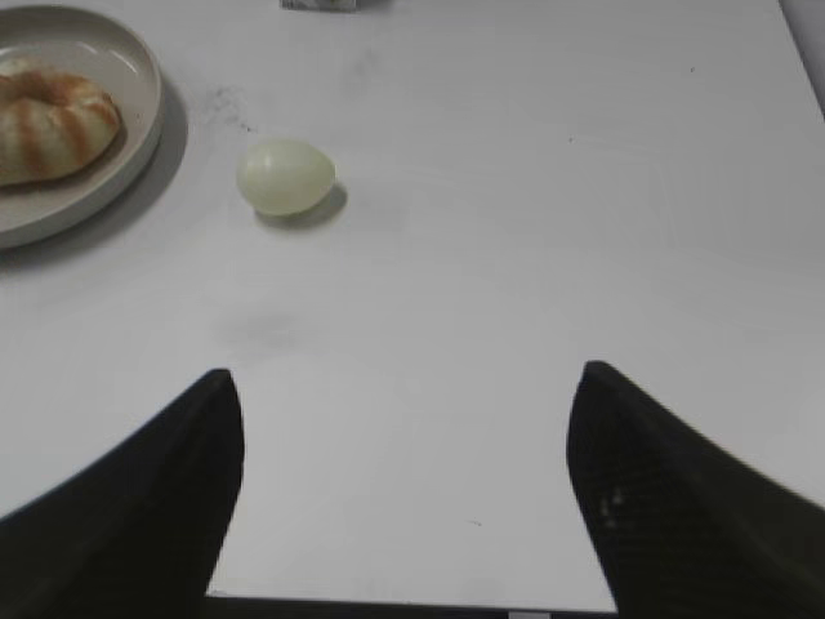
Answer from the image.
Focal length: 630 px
more distant of the plate / the croissant: the plate
the pale egg span across: 6 centimetres
dist the plate at (135, 90) to the pale egg at (286, 174): 17 centimetres
